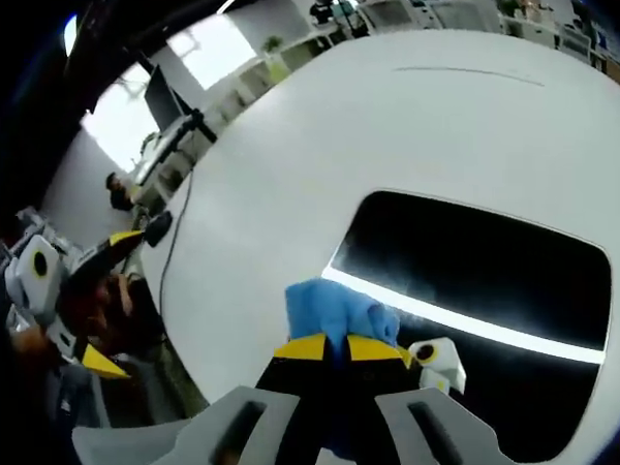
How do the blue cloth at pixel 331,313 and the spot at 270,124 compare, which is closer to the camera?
the blue cloth at pixel 331,313
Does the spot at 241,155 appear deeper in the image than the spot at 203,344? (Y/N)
Y
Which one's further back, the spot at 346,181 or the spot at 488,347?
the spot at 346,181
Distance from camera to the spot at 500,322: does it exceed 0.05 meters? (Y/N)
Y
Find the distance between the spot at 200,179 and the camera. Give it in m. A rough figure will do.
0.43 meters
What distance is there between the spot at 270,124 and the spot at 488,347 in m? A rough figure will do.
0.47 meters
